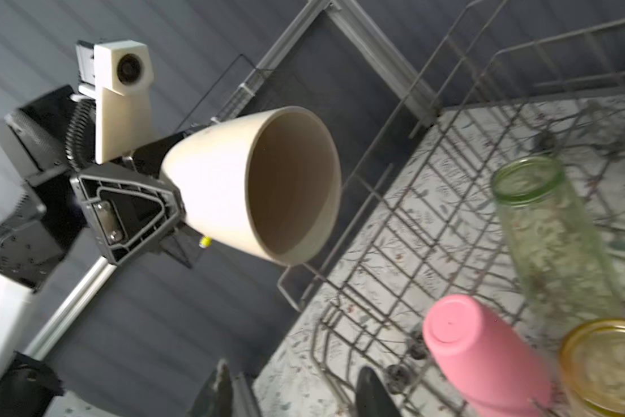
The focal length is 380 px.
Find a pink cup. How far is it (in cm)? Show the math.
Pixel: (487, 362)
Endpoints: (457, 388), (517, 335)
Size in the image = sqrt((517 - 457)^2 + (388 - 335)^2) = 80 px
True size: about 6.8 cm
Distance = focal length * true size / size in the image = 380 * 6.8 / 80 = 32.3 cm
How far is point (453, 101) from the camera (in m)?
0.89
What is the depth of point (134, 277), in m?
0.77
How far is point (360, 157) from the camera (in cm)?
91.7
